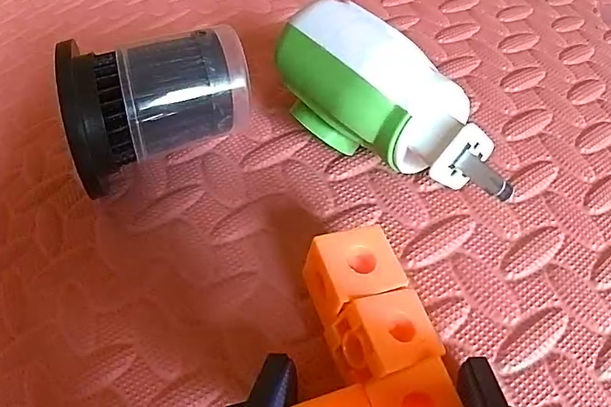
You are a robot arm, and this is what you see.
A caption banner slides in from one edge of the photo. From which edge, top or bottom, must it come to cover the green-white toy before the orange block at column 349, row 264?
Top

Which of the orange block at column 349, row 264 or the green-white toy survives longer if the picture is cropped downward from its top?
The orange block

